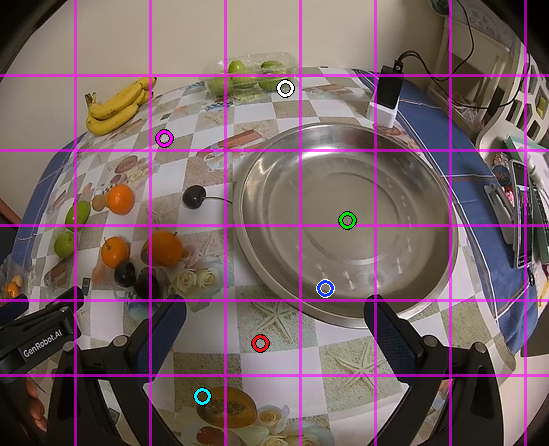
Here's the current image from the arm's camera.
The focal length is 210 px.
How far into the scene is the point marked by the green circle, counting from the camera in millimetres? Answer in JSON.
{"value_mm": 208}

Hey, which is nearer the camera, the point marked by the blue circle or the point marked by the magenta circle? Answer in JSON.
{"value": "point marked by the blue circle"}

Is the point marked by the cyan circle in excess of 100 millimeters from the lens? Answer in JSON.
{"value": true}

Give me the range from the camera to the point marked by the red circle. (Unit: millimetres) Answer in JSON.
{"value_mm": 162}

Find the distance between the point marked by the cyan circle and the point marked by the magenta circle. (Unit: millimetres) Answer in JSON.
{"value_mm": 368}

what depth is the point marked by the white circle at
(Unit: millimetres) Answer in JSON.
{"value_mm": 332}

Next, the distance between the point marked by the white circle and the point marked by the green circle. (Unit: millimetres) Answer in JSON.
{"value_mm": 298}

